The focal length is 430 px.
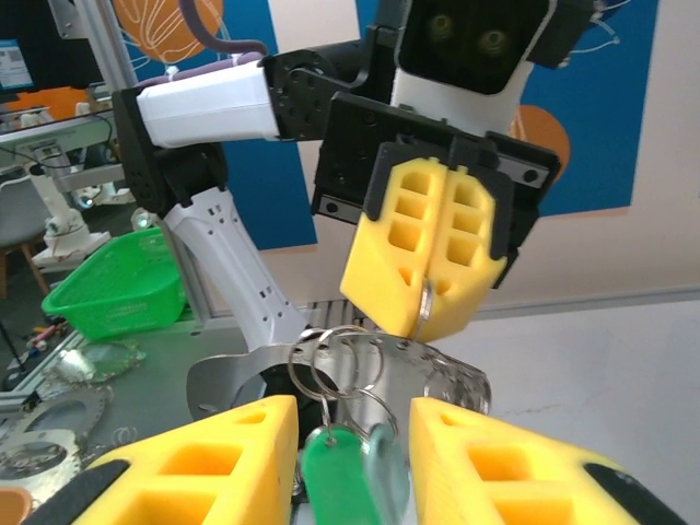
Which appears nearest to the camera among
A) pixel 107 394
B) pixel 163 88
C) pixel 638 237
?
pixel 163 88

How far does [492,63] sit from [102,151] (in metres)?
0.87

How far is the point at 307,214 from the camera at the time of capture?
2.468 feet

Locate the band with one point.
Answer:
(443, 377)

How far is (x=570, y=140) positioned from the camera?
668 millimetres

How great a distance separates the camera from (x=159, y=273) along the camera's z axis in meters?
1.08

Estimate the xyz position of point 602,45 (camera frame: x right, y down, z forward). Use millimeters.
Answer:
(361, -309, 605)

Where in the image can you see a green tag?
(341,473)

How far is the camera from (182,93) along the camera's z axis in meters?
0.36

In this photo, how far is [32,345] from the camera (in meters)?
2.43

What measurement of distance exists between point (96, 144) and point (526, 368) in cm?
85.3

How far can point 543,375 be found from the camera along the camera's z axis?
584 millimetres

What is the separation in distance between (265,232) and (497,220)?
2.171ft

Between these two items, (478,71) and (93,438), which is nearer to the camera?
(478,71)

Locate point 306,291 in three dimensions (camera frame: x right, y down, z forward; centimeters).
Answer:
(-7.9, 5.6, 83.0)

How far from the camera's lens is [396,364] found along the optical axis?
0.429ft

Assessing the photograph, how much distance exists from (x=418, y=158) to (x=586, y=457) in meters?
0.12

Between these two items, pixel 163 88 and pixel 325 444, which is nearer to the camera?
pixel 325 444

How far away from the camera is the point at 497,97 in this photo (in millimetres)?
170
